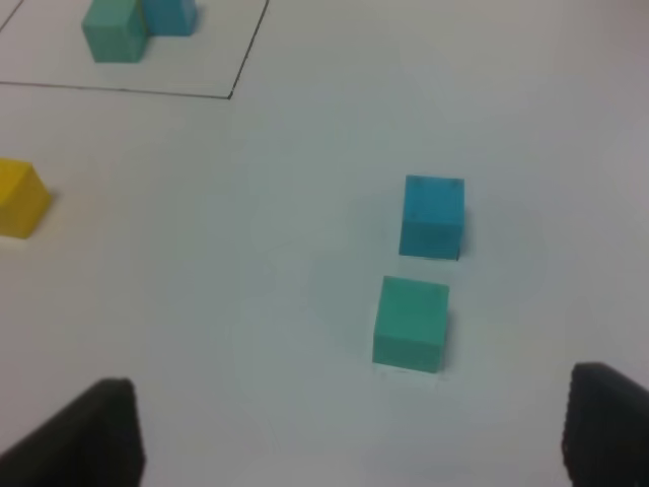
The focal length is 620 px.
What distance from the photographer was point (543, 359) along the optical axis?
38.4 centimetres

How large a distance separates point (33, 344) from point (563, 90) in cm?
46.2

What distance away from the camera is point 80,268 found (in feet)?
1.419

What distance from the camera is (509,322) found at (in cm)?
40.1

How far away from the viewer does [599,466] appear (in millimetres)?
106

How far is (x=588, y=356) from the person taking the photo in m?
0.385

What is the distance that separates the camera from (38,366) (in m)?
0.386

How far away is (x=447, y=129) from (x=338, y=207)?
0.410 feet

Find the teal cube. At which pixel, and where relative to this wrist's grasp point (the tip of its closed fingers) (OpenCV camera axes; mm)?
(410, 323), offset (46, 16, 239)

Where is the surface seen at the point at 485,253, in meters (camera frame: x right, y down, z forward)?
(0.111, 0.006, 0.435)

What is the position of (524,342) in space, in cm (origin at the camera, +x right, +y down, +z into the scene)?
(12.5, 6.2, 39.2)

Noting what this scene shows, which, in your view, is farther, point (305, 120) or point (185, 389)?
point (305, 120)

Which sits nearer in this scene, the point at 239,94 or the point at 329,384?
the point at 329,384

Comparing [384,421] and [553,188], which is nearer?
[384,421]

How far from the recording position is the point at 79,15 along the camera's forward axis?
62.5 cm

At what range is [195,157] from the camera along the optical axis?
498 millimetres

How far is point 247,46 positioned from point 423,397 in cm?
37.9

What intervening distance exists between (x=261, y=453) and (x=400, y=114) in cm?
30.5
